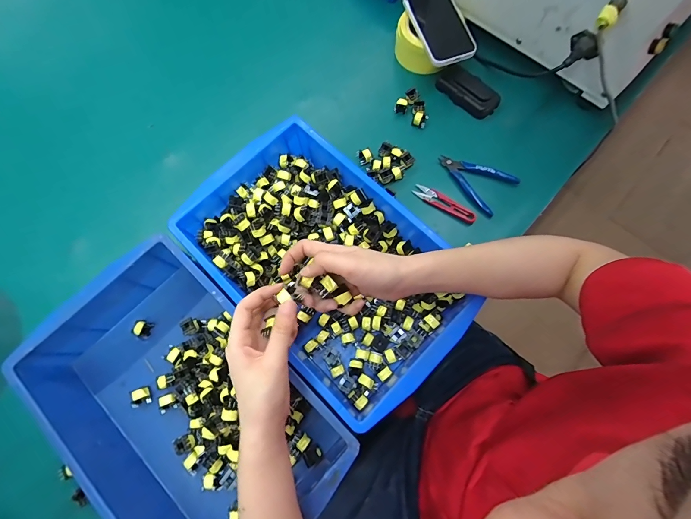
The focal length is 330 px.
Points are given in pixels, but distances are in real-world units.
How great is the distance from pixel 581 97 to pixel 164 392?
2.442 ft

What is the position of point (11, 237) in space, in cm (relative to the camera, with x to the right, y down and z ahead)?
(-54.2, -3.6, 54.1)

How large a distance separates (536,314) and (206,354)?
0.49m

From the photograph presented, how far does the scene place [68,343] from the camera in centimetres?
42.7

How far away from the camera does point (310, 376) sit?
376mm

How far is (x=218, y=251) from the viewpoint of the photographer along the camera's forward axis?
43.7cm

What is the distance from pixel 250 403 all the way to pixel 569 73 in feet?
2.01

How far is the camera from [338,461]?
35.2 cm

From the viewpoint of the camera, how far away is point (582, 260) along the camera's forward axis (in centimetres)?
35.8

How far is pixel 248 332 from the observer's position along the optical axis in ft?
1.04

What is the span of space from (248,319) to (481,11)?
563 mm

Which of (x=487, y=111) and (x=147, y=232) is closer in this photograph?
(x=487, y=111)

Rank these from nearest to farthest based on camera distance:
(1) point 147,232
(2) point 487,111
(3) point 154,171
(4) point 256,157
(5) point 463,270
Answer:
(5) point 463,270 → (4) point 256,157 → (2) point 487,111 → (1) point 147,232 → (3) point 154,171

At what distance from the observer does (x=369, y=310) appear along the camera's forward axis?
459 millimetres

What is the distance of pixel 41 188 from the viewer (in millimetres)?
574

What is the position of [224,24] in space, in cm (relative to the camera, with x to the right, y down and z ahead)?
(-23.7, -45.8, 65.0)

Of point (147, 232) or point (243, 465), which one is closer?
point (243, 465)

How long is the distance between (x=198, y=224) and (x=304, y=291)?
21.7 cm

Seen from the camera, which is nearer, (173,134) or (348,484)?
(348,484)

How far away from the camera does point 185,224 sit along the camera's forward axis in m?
0.45

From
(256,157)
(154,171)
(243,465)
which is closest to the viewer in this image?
(243,465)

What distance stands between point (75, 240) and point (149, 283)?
217 mm

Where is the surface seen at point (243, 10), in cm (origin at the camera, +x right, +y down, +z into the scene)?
(-19.7, -48.4, 64.6)
